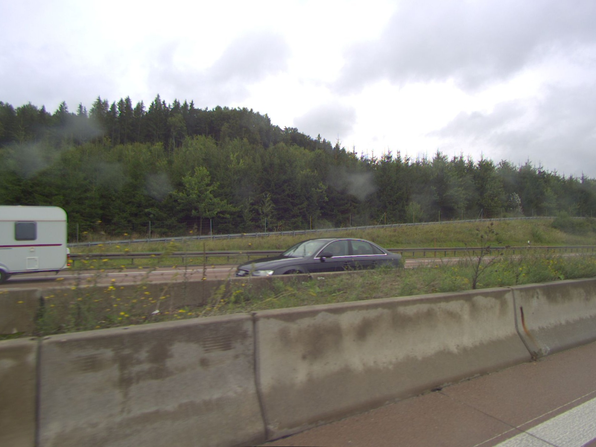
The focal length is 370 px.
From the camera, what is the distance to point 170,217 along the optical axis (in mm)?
33623

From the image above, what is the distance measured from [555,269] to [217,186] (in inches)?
1337

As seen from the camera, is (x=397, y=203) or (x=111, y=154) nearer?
(x=111, y=154)

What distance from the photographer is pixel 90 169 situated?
1466 inches

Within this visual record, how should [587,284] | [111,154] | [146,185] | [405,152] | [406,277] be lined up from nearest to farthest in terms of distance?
[406,277], [587,284], [146,185], [111,154], [405,152]

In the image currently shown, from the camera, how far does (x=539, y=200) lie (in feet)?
257

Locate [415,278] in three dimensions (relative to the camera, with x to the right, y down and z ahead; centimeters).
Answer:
(155, 69, 489)

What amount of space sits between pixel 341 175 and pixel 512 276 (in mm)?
41088

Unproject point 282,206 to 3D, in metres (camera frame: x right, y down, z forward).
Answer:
(-1.86, -1.93, 43.51)

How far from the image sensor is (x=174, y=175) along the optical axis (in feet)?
118

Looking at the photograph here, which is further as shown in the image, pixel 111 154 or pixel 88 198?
pixel 111 154

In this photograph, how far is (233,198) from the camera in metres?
38.7

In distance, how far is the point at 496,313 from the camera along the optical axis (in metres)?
4.45

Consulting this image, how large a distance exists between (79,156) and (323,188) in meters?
27.3

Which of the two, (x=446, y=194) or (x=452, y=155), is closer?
(x=446, y=194)

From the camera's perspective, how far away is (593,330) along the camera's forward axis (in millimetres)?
5358

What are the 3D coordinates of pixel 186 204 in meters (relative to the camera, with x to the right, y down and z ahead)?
(-10.77, -1.74, 34.96)

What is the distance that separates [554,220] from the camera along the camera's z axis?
195 ft

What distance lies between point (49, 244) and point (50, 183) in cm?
2472

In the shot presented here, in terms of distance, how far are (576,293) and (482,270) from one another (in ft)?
5.82

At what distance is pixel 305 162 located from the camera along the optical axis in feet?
173

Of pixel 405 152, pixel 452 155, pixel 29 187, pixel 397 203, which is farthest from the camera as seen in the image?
pixel 452 155

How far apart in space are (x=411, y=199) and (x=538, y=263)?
49.8 m
